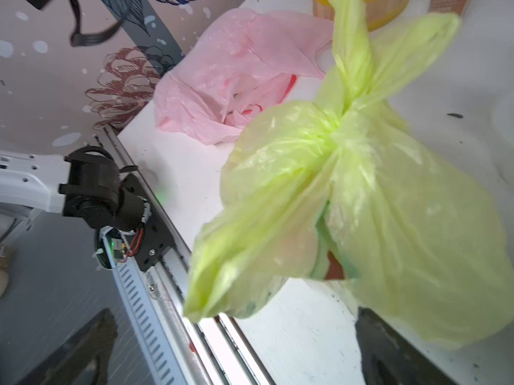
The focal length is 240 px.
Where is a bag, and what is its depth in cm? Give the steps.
Pixel: (245, 63)
Edges: (159, 128), (313, 16)
Apparent size = √((313 - 159)² + (128 - 16)²) = 190 px
True size ≈ 36.6 cm
Distance from the camera = focal length × true size / apparent size = 240 × 36.6 / 190 = 46.2 cm
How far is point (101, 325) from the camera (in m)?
0.085
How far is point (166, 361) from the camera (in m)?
0.333
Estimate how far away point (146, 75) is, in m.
0.643
